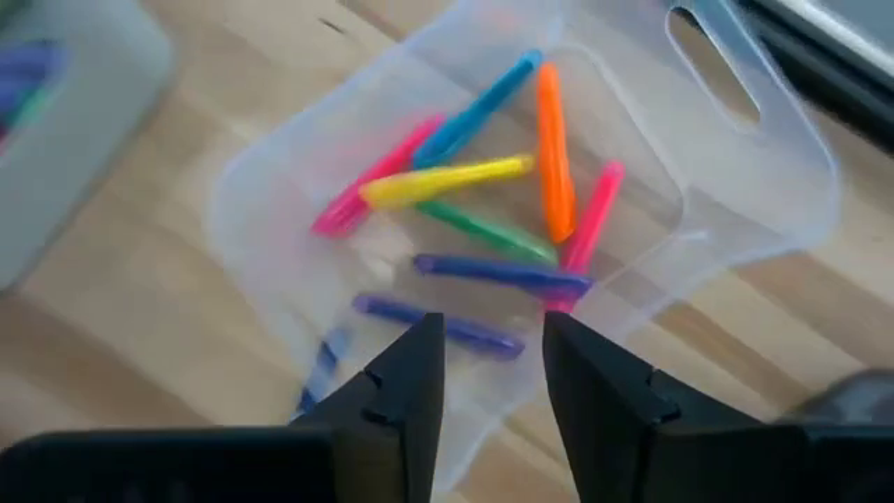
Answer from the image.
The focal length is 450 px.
Would a hand coming straight in from the right edge of the frame pass the yellow marker located at x=411, y=187's horizontal position before reaching the blue marker located at x=556, y=285's? No.
If the blue marker located at x=556, y=285 slid into the yellow marker located at x=411, y=187, which way would the yellow marker located at x=411, y=187 get knocked from the camera's view, right or left? Left.
